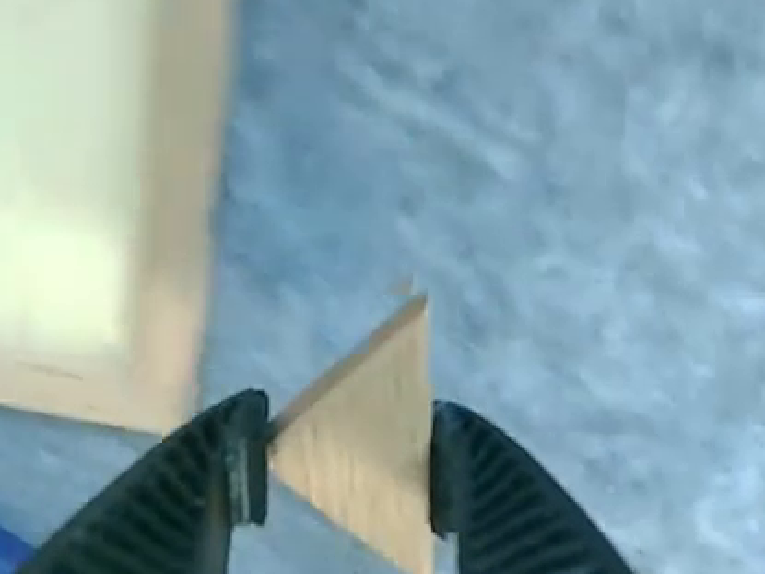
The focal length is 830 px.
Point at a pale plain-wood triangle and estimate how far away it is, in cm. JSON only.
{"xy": [376, 512], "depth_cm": 11.6}
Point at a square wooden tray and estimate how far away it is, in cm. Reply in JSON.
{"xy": [194, 192], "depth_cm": 13.4}
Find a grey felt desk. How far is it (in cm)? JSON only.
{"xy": [635, 100], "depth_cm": 13.4}
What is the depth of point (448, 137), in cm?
13.8
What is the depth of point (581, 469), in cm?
16.2
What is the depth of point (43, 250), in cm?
14.6
